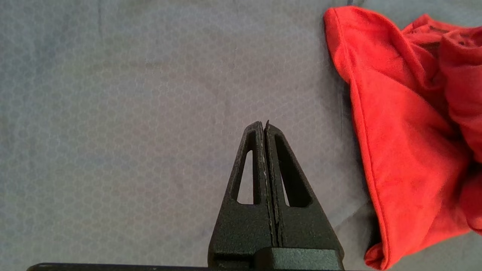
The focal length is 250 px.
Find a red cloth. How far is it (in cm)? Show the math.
Position in the image: (411, 69)
Edge pixels: (403, 29), (440, 240)
Apparent size = sqrt((440 - 403)**2 + (240 - 29)**2) = 214 px
True size ~ 24.1 cm
Depth = focal length * true size / apparent size = 250 * 24.1 / 214 = 28.2 cm
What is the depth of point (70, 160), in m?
0.192
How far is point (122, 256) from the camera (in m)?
0.205
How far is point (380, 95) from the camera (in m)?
0.260
